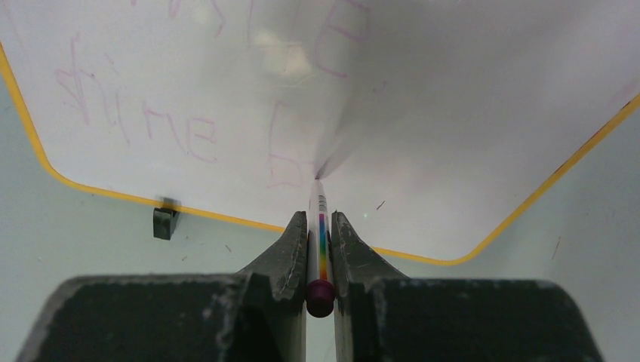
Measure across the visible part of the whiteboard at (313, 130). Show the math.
Real span ≈ 35.7 cm
Edges: (28, 130), (598, 130)
Span in the image = 598 − 28 = 570 px
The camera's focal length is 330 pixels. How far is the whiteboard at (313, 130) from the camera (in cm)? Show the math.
Distance = focal length × real span ÷ span in the image = 330 × 35.7 ÷ 570 = 20.7 cm
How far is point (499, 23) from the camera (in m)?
0.155
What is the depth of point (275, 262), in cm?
8.8
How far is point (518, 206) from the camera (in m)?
0.240
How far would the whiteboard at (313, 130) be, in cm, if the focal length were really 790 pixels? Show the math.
Distance = focal length × real span ÷ span in the image = 790 × 35.7 ÷ 570 = 49.5 cm
